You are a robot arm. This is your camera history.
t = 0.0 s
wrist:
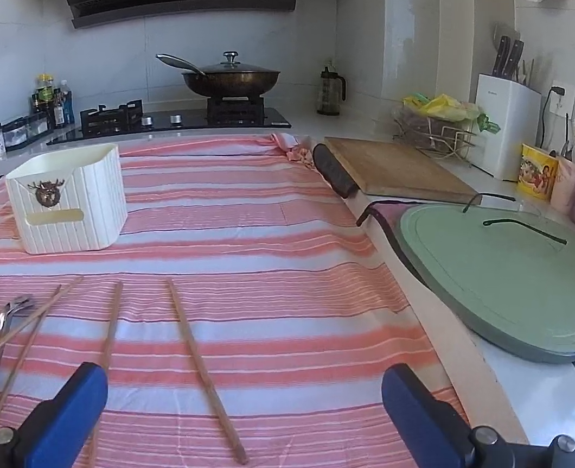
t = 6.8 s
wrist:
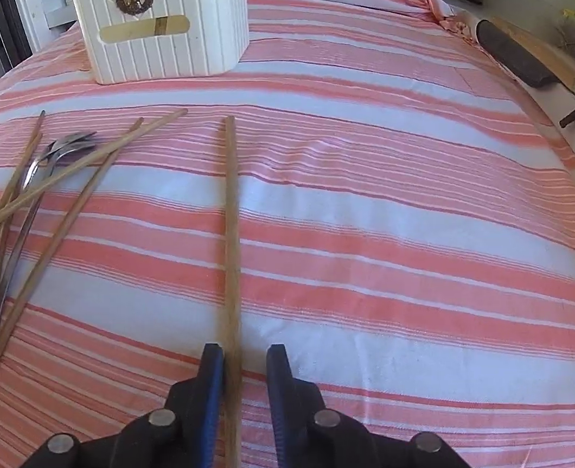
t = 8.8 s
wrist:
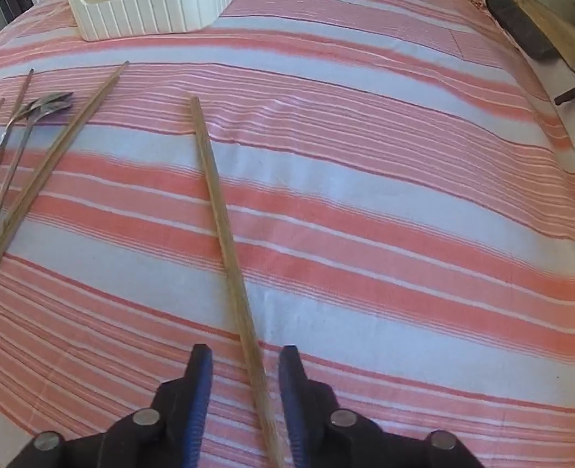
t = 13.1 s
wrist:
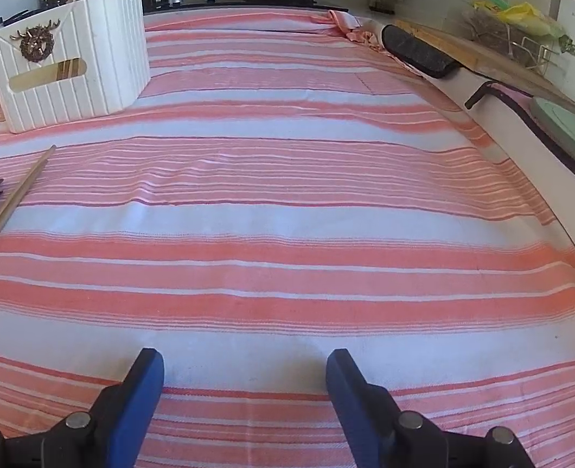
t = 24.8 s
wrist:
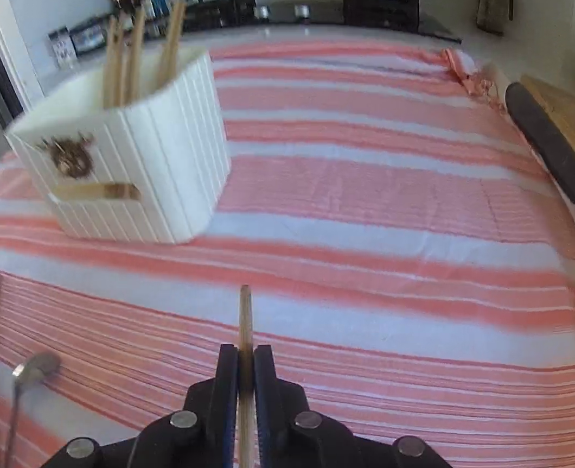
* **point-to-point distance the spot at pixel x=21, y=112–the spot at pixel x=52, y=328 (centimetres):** 79.4
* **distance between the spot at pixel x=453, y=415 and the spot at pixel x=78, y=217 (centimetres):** 32.5
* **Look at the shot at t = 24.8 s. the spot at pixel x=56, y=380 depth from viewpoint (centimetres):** 17.8
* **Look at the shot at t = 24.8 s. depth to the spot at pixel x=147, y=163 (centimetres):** 20.5
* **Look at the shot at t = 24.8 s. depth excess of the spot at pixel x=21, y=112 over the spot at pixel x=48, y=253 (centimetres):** 37.8
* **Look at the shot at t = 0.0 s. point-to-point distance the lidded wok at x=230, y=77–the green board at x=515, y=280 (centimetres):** 90.6
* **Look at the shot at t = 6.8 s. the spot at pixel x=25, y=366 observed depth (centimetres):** 10.9
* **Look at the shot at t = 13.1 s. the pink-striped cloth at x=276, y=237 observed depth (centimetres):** 17.2
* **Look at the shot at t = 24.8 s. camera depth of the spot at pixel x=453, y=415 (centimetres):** 16.0
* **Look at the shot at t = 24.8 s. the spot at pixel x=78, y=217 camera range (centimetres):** 25.4
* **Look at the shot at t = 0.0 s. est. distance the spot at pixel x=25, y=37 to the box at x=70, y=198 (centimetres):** 118.1
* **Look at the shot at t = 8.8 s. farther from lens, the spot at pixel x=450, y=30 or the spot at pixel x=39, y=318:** spot at pixel x=450, y=30
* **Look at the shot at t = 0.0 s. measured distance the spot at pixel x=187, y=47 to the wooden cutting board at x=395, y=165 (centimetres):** 107.4
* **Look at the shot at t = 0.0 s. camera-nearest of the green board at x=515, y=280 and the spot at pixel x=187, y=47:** green board at x=515, y=280
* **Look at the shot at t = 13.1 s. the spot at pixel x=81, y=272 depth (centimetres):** 14.4
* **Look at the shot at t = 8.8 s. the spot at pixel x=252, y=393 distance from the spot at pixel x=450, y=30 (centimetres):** 42.3
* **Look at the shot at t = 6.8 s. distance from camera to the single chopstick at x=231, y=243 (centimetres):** 16.2
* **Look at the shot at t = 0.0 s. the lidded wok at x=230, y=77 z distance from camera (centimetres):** 91.7
